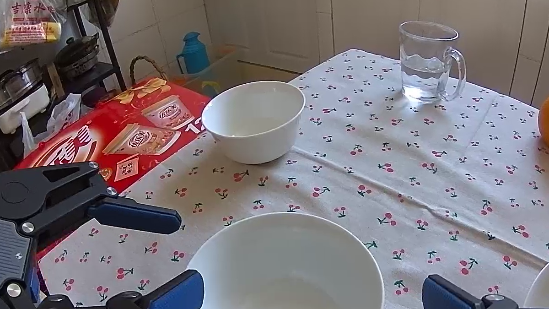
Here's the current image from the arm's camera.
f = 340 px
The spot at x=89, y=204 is 11 cm above the table.
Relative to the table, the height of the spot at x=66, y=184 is 12 cm.
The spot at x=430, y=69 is 5 cm above the table.
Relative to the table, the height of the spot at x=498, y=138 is 0 cm.
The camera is 23 cm above the table.
